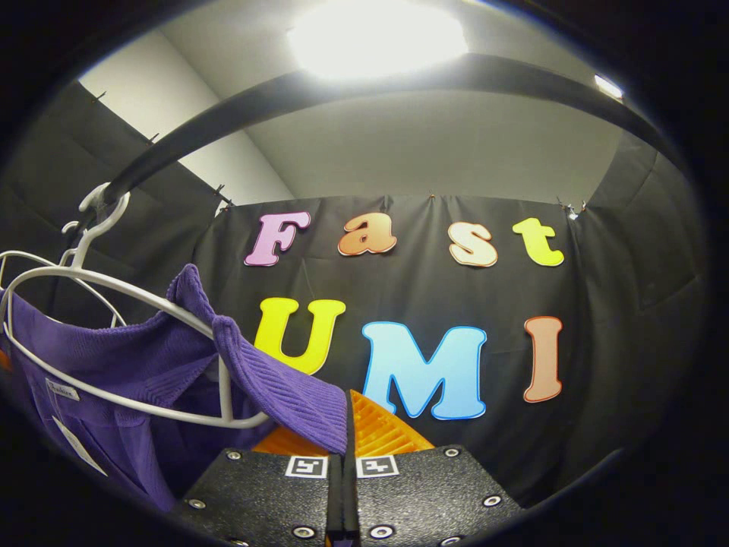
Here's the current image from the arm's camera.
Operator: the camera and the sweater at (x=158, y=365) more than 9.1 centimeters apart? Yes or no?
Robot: yes
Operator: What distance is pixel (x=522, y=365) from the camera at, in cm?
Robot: 53.1 centimeters
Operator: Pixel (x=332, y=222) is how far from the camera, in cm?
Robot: 103.0 centimeters
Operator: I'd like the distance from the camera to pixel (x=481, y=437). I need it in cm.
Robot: 43.4 centimeters
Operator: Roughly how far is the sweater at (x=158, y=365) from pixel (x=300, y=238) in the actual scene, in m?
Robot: 0.932 meters
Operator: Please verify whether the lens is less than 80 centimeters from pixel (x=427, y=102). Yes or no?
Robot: no
